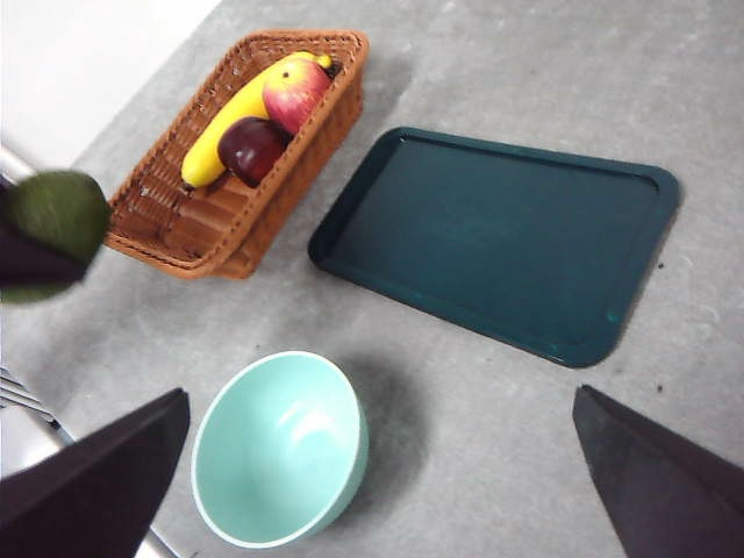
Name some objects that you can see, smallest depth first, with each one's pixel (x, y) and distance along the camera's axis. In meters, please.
- dark green tray: [548, 255]; 0.382 m
- mint green bowl: [280, 451]; 0.383 m
- red apple: [291, 93]; 0.494 m
- red apple: [249, 148]; 0.494 m
- brown wicker basket: [226, 228]; 0.528 m
- yellow banana: [201, 165]; 0.531 m

